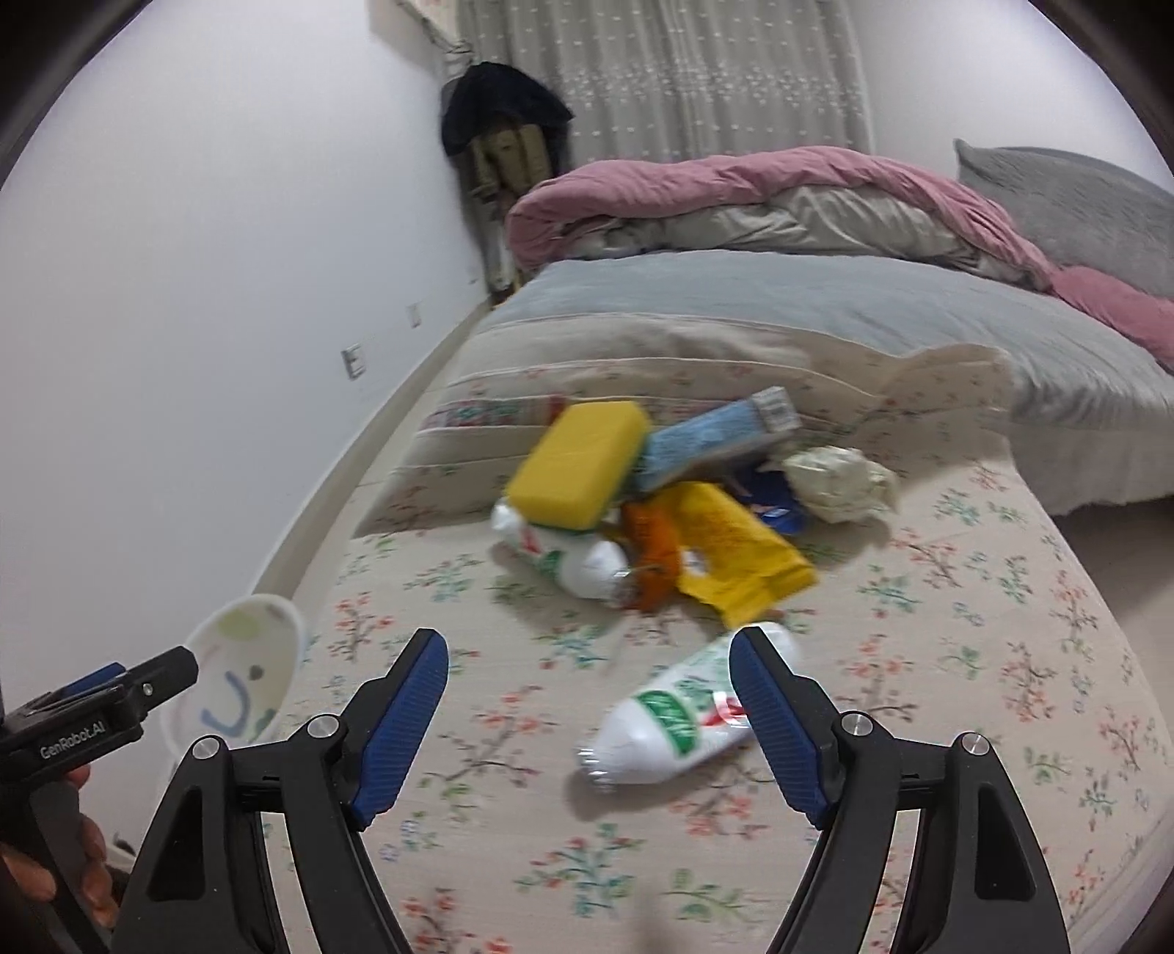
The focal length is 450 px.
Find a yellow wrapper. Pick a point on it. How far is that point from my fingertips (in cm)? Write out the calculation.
Where the fingertips would meet: at (593, 641), depth ≈ 12.9 cm
Yellow wrapper: at (739, 568), depth ≈ 24.8 cm
Ahead = object depth - fingertip depth = 24.8 - 12.9 = 11.9 cm
Right of the fingertips ≈ 8.5 cm
Down from the fingertips ≈ -0.7 cm
Straight-line distance = √(ahead² + right² + down²) = √(11.9² + 8.5² + (-0.7)²) = 14.6 cm
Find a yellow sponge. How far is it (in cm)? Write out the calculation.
Pixel: (580, 461)
Edge pixels: (538, 523), (627, 400)
Size in the image = √((627 - 538)² + (523 - 400)²) = 152 px
Real size ≈ 9.3 cm
Distance = focal length × real size / size in the image = 450 × 9.3 / 152 = 27.5 cm
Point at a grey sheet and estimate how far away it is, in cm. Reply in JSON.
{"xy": [894, 306], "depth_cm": 41.9}
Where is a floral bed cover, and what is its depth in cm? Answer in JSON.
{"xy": [952, 617], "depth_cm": 21.1}
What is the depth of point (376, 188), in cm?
116.0
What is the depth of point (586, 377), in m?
0.316
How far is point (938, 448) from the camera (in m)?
0.330
